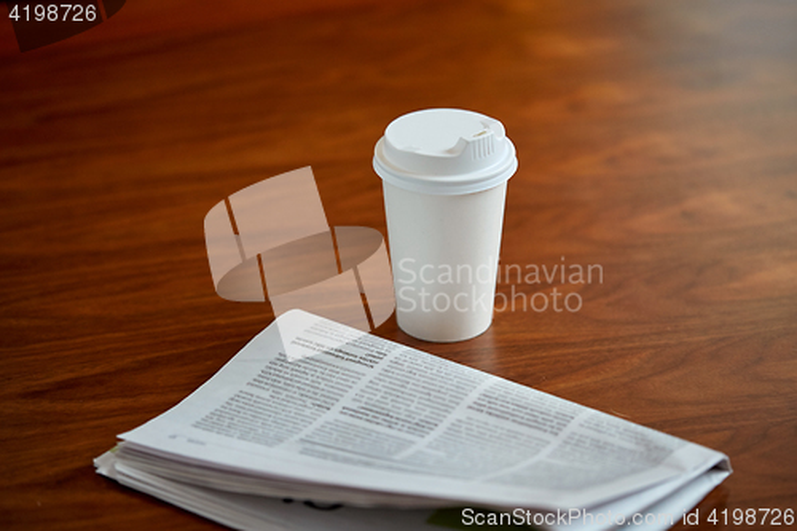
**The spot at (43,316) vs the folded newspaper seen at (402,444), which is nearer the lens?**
The folded newspaper seen at (402,444)

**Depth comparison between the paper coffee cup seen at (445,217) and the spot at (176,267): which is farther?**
The spot at (176,267)

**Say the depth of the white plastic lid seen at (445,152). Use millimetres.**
Approximately 707 mm

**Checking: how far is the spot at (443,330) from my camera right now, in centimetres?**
Approximately 77.2 cm

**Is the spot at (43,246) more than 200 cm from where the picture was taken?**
No

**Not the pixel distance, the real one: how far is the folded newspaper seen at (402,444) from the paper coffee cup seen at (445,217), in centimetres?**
Approximately 15.0 cm

